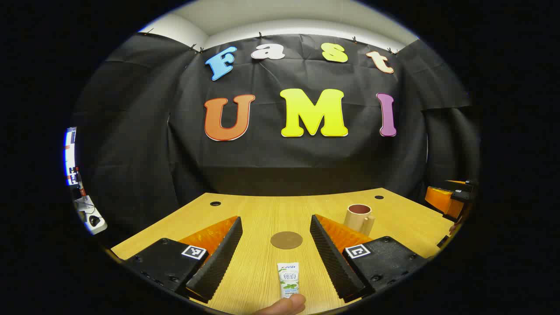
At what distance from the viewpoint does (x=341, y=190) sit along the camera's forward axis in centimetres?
66.8

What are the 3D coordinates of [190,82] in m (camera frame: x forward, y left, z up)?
(0.589, 0.519, 0.524)

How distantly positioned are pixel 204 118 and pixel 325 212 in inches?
30.19

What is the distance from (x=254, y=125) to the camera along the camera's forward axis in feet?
2.146

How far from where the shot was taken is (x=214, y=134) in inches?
25.56

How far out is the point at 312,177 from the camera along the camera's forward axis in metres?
0.661

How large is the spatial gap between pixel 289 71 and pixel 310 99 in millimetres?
228

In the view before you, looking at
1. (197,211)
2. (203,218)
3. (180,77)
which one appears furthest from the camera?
(180,77)

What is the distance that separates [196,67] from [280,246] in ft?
3.647

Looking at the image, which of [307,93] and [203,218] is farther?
[307,93]

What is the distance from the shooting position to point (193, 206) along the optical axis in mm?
513

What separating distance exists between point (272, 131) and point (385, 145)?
2.110 ft

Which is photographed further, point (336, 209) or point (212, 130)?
point (212, 130)

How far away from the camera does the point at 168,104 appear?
0.537 metres

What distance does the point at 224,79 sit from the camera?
64.4 centimetres

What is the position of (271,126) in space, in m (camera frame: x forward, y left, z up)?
(0.654, 0.030, 0.184)

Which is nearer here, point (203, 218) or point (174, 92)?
point (203, 218)

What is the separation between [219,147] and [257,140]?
19.8 centimetres

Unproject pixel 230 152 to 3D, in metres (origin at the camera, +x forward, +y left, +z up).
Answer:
(0.654, 0.228, 0.046)

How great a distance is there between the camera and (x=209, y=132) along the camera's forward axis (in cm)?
64.8

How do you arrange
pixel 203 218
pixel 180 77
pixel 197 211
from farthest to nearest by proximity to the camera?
pixel 180 77 > pixel 197 211 > pixel 203 218

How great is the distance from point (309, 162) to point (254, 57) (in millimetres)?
775

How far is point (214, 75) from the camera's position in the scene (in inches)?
24.99
